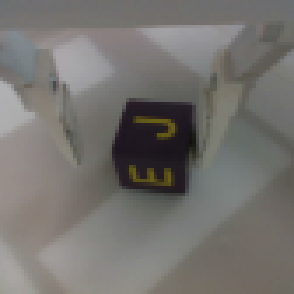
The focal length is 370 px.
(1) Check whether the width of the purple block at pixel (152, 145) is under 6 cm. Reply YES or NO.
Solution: YES
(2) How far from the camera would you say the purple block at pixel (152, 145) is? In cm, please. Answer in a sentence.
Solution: From the viewpoint of this photo, the purple block at pixel (152, 145) is 18 cm away.
